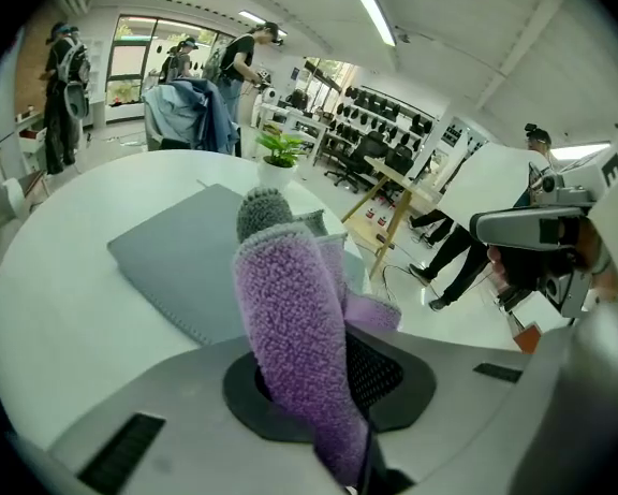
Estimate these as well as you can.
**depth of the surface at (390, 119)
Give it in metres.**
~2.450 m.

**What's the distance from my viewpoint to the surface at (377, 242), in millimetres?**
~1092 mm.

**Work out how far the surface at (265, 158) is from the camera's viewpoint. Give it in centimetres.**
~24.1 cm.

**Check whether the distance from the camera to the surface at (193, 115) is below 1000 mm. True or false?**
True.

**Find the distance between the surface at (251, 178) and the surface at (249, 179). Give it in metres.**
~0.006 m.

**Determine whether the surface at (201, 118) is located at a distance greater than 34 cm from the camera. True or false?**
True.

